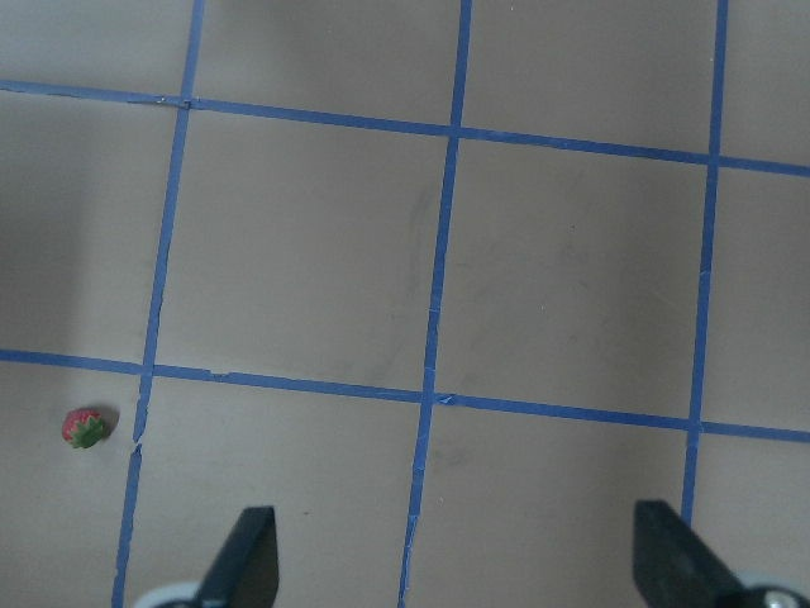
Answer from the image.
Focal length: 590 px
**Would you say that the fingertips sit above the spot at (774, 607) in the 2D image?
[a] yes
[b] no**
[a] yes

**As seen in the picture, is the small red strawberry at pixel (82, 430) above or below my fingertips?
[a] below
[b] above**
[b] above

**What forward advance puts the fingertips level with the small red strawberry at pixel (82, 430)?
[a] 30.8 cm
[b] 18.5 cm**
[a] 30.8 cm

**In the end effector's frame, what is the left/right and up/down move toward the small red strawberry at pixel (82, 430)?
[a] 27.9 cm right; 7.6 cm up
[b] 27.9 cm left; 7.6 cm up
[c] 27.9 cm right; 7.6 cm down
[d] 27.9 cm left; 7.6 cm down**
[d] 27.9 cm left; 7.6 cm down

